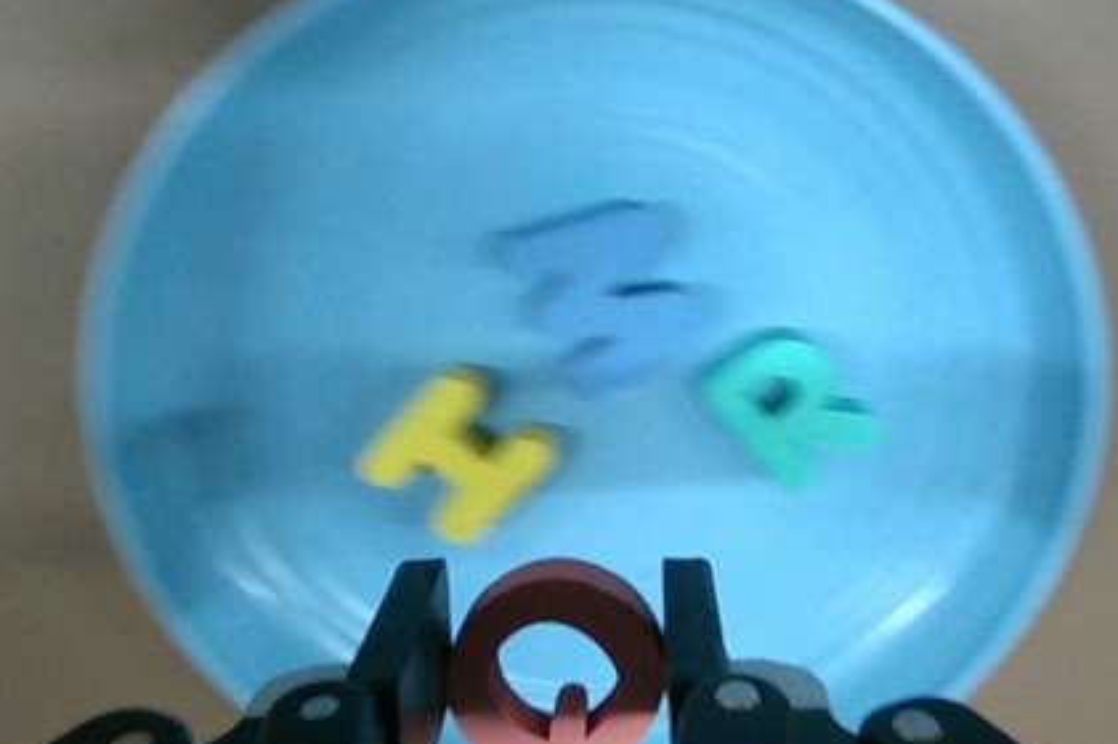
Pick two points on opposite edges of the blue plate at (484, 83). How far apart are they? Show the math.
Real size ~ 19.0 cm
Edge pixels: (88, 297), (1105, 332)
Size in the image = sqrt((1105 - 88)**2 + (332 - 297)**2) = 1018 px
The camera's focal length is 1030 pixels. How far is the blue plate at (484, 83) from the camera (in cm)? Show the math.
Distance = focal length * real size / size in the image = 1030 * 19.0 / 1018 = 19.2 cm
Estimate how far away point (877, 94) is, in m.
0.197
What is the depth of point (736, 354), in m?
0.216
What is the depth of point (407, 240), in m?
0.210
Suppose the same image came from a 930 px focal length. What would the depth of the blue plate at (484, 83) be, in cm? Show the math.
Distance = focal length * real size / size in the image = 930 * 19.0 / 1018 = 17.4 cm
